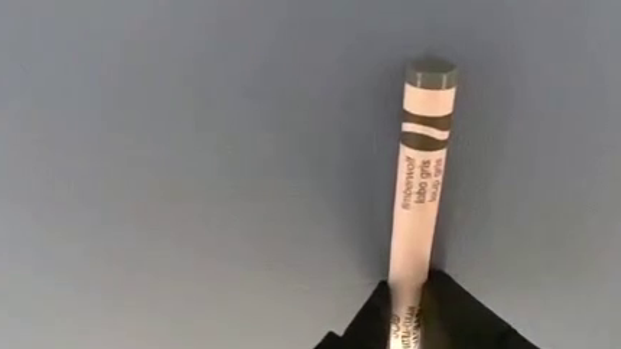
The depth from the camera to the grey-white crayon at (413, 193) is 8.7 cm.
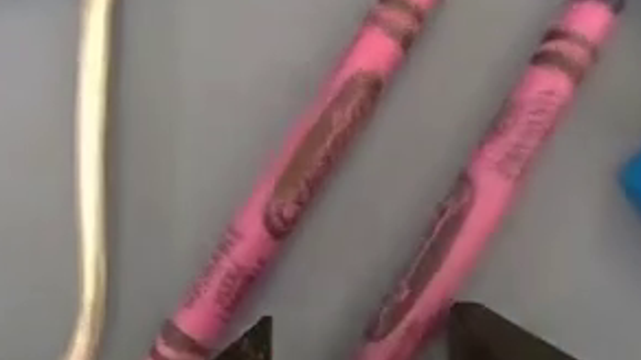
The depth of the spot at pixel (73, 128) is 11.7 cm.
